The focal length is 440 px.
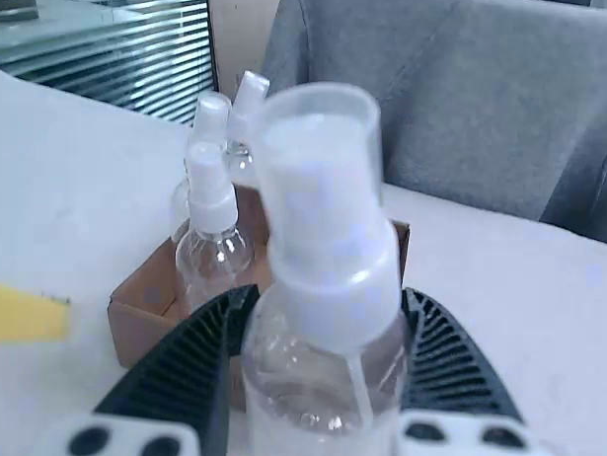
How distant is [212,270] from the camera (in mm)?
227

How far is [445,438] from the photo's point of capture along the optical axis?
0.237 ft

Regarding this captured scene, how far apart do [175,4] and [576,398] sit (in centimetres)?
122.7

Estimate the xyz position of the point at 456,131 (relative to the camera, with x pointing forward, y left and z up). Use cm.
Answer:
(46.4, -16.0, 10.1)

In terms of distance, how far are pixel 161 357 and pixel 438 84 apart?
16.90 inches

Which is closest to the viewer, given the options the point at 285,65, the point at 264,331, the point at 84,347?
the point at 264,331

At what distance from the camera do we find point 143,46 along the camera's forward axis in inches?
43.95

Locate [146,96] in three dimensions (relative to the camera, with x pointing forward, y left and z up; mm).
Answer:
(1167, 408, 343)

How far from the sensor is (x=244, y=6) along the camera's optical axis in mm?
1340

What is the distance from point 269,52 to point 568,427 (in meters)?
0.471

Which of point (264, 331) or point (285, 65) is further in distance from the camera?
point (285, 65)

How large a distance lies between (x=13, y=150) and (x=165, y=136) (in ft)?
0.537

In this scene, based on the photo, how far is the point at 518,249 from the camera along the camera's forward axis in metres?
0.423

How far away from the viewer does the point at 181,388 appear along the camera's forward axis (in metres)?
0.089

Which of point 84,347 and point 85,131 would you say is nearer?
point 84,347

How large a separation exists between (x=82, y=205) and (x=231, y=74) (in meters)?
1.046

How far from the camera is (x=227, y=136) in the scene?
0.968ft

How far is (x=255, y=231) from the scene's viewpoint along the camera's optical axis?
0.373 meters

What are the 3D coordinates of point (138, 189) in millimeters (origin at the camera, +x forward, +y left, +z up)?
(458, 168, 40)

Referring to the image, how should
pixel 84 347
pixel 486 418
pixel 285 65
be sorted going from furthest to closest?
pixel 285 65 → pixel 84 347 → pixel 486 418

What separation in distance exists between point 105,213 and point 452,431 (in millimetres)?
407

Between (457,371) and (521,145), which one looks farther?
(521,145)

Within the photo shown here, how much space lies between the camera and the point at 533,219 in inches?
19.27
